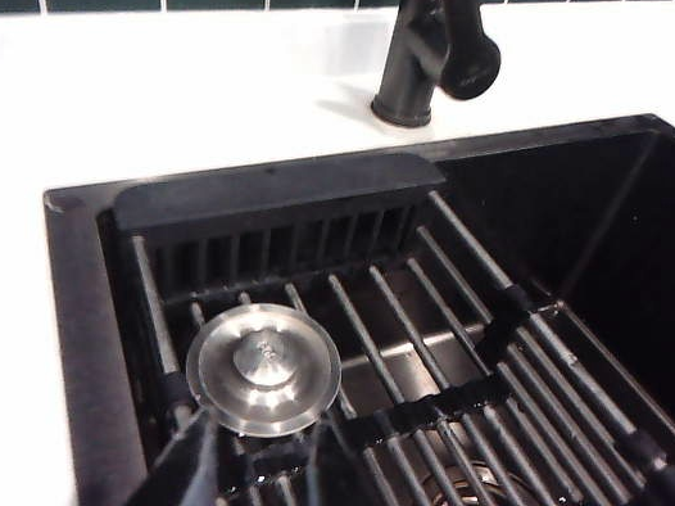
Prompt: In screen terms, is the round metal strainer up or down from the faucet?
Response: Down.

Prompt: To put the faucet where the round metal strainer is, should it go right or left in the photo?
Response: Left.

